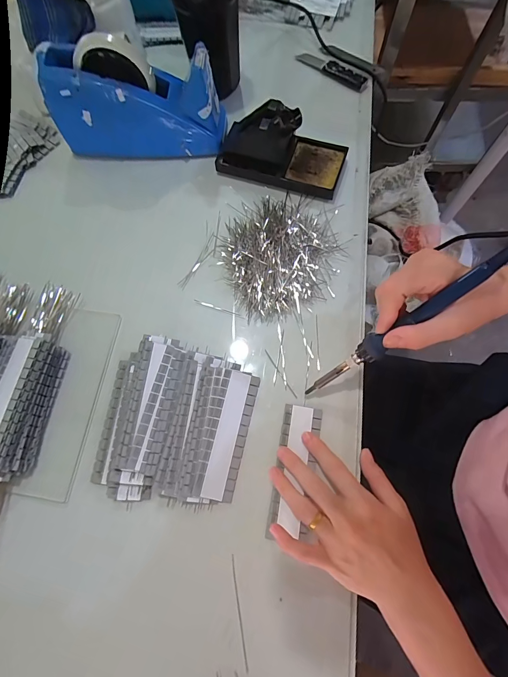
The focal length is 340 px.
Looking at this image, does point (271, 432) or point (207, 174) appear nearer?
point (271, 432)

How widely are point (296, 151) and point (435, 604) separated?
509 millimetres

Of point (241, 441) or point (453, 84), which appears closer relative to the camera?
point (241, 441)

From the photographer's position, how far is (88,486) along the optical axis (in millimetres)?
341

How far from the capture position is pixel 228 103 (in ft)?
1.610

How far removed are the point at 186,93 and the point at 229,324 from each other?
278 millimetres

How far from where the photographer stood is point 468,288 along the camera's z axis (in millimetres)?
265

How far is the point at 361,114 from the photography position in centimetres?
48.3

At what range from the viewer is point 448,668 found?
0.251m

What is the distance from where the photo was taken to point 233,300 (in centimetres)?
39.2

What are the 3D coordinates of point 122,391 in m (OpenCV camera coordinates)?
(-0.140, 0.057, 0.359)

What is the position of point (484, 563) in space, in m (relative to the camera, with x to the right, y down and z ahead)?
(0.242, 0.236, 0.353)

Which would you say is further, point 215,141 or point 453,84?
point 453,84

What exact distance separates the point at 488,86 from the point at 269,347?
1225 millimetres

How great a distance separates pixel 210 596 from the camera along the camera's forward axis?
0.303 metres

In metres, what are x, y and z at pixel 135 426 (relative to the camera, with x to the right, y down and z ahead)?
(-0.117, 0.087, 0.330)

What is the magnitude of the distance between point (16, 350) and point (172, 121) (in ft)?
1.078

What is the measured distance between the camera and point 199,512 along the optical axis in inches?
12.77

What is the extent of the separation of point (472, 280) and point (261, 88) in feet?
1.422

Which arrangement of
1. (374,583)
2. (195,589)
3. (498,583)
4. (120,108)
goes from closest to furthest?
(374,583) < (195,589) < (498,583) < (120,108)

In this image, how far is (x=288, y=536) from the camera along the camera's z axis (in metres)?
0.291

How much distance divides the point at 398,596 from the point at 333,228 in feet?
1.224

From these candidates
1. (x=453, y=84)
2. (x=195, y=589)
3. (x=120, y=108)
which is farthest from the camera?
(x=453, y=84)
